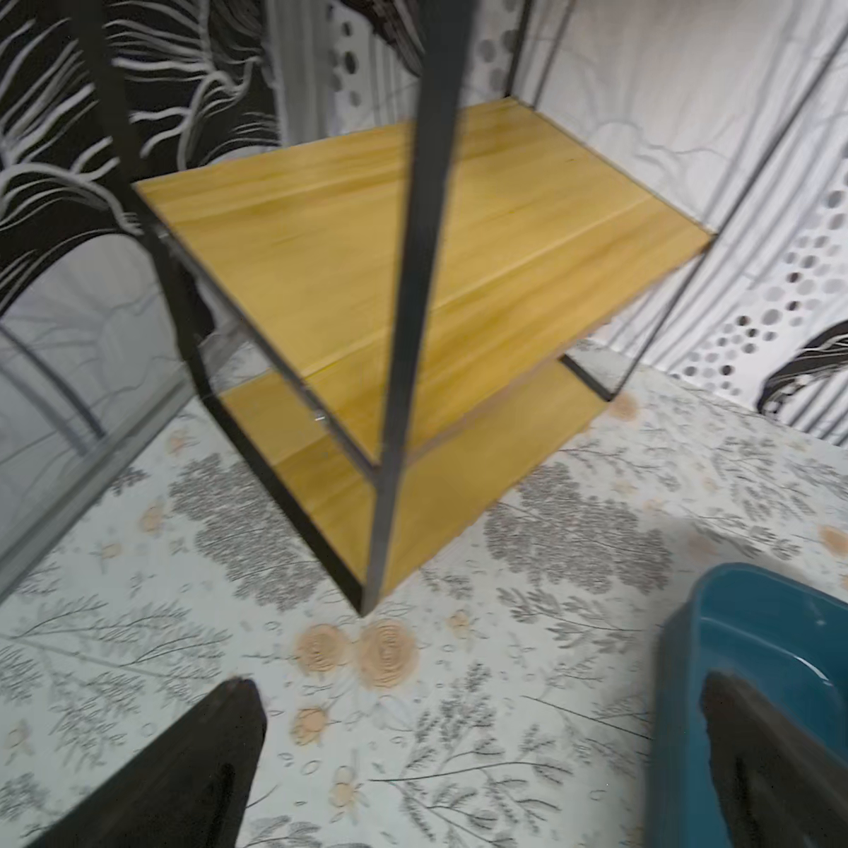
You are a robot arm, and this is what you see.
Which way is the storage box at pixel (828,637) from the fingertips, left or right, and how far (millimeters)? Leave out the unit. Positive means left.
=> -242
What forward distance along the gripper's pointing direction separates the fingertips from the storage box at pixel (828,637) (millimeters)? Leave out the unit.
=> 165
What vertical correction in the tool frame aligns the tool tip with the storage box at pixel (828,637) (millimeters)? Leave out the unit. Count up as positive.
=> -177
